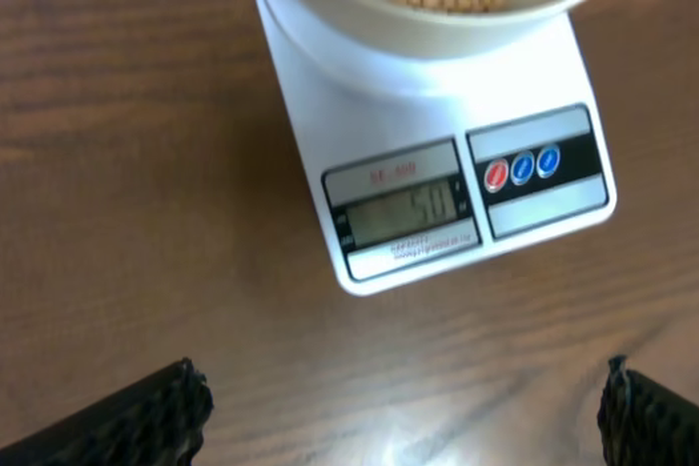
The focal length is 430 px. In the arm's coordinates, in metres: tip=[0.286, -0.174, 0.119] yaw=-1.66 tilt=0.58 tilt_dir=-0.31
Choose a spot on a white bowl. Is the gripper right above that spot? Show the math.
White bowl: pixel (412, 32)
Spot straight below the gripper: (370, 334)
Error right in the image ≈ 0.006 m
Error up in the image ≈ 0.105 m
Image right, in the arm's axes = (cos(yaw), sin(yaw)) = (cos(-1.66), sin(-1.66)) = (-0.089, -0.996)
Image up, in the arm's axes = (-sin(yaw), cos(yaw)) = (0.996, -0.089)
Move = error right * image right + error up * image up = 0.006 * (-0.089, -0.996) + 0.105 * (0.996, -0.089) = (0.104, -0.015) m
Target = tip + move = (0.286, -0.174) + (0.104, -0.015) = (0.390, -0.189) m
Distance to move = sqrt(0.104^2 + (-0.015)^2) = 0.105 m
Lined up (within 0.02 m)? 0.105 >= 0.02, so no
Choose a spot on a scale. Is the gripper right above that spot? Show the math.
Scale: pixel (453, 152)
Spot straight below the gripper: (370, 334)
Error right in the image ≈ 0.037 m
Error up in the image ≈ 0.090 m
Image right, in the arm's axes = (cos(yaw), sin(yaw)) = (cos(-1.66), sin(-1.66)) = (-0.089, -0.996)
Image up, in the arm's axes = (-sin(yaw), cos(yaw)) = (0.996, -0.089)
Move = error right * image right + error up * image up = 0.037 * (-0.089, -0.996) + 0.090 * (0.996, -0.089) = (0.086, -0.045) m
Target = tip + move = (0.286, -0.174) + (0.086, -0.045) = (0.372, -0.219) m
Distance to move = sqrt(0.086^2 + (-0.045)^2) = 0.097 m
Lined up (within 0.02 m)? 0.097 >= 0.02, so no
